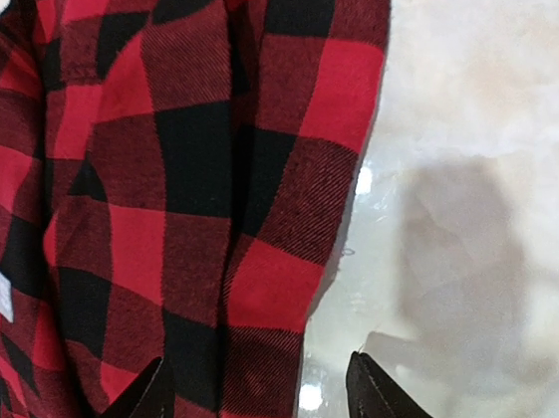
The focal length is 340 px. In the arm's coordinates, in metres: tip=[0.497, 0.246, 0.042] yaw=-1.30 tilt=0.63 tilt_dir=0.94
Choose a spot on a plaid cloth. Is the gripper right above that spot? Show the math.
Plaid cloth: pixel (171, 110)
Going straight down, the gripper lands at: (285, 348)
Error right in the picture ≈ -0.035 m
Error up in the picture ≈ 0.087 m
Picture right, in the arm's axes = (cos(yaw), sin(yaw)) = (cos(-1.30), sin(-1.30)) = (0.267, -0.964)
Picture up, in the arm's axes = (-sin(yaw), cos(yaw)) = (0.964, 0.267)
Move = error right × picture right + error up × picture up = -0.035 × (0.267, -0.964) + 0.087 × (0.964, 0.267) = (0.075, 0.057) m
New position = tip + move = (0.497, 0.246) + (0.075, 0.057) = (0.572, 0.303) m
Distance to move = √(0.075² + 0.057²) = 0.094 m
Lined up (within 0.02 m)? 0.094 ≥ 0.02, so no
